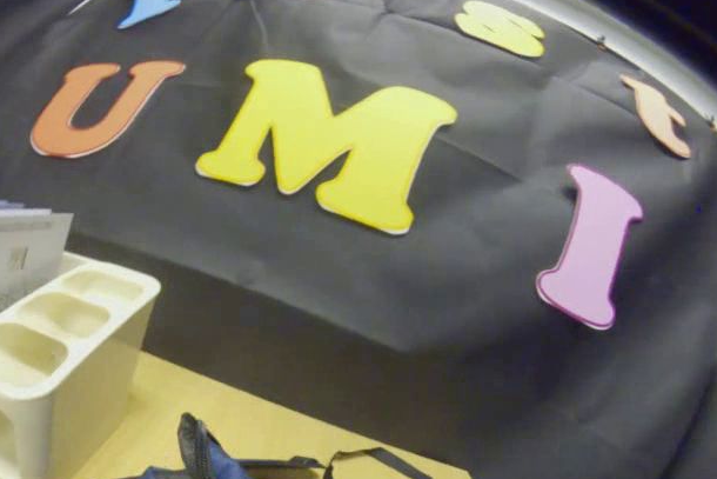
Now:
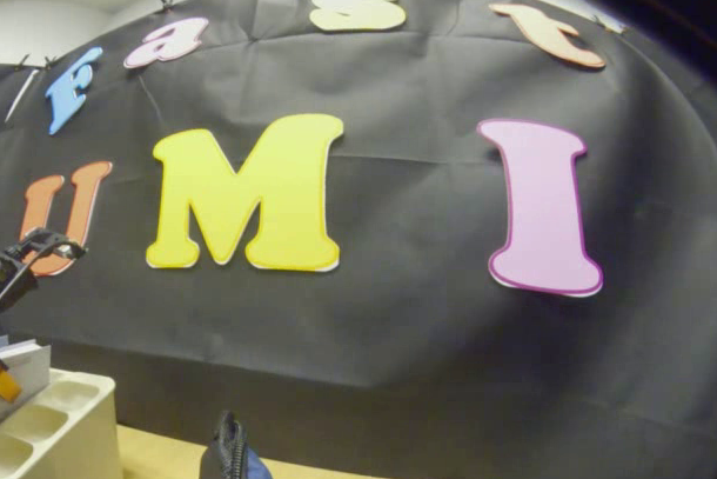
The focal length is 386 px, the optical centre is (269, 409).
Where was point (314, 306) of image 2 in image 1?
[371, 262]
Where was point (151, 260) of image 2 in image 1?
[202, 167]
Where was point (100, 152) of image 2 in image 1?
[175, 54]
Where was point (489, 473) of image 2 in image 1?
[459, 454]
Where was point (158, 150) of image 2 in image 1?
[252, 67]
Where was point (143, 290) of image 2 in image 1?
[183, 194]
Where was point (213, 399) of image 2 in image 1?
[238, 325]
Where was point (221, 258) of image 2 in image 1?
[287, 188]
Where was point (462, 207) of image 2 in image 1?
[530, 224]
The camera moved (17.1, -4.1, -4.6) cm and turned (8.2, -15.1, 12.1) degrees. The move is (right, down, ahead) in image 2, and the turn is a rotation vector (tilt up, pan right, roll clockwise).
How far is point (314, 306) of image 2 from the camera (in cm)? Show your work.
Same point in image 1: (371, 262)
Lens distortion: too large to triangulate
Depth ≈ 54.1 cm
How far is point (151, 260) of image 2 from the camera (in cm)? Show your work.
Same point in image 1: (202, 167)
Lens distortion: too large to triangulate
Depth ≈ 63.8 cm
